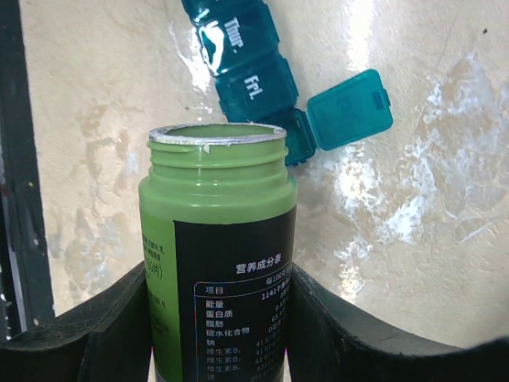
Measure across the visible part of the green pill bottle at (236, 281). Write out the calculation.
Actual size ≈ 4.4 cm
Opposite edges: (146, 281), (288, 281)
Size in the image = 288 - 146 = 142 px
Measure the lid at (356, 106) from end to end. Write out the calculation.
Actual size ≈ 3.9 cm
Opposite edges: (311, 123), (387, 96)
Size in the image = √((387 - 311)² + (123 - 96)²) = 81 px
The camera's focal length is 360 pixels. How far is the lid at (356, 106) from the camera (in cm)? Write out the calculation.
Depth = focal length · actual size / size in the image = 360 · 3.9 / 81 = 17.3 cm
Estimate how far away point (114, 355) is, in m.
0.087
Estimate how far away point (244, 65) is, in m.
0.187
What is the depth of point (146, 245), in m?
0.106
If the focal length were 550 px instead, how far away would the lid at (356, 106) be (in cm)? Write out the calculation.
Depth = focal length · actual size / size in the image = 550 · 3.9 / 81 = 26.5 cm
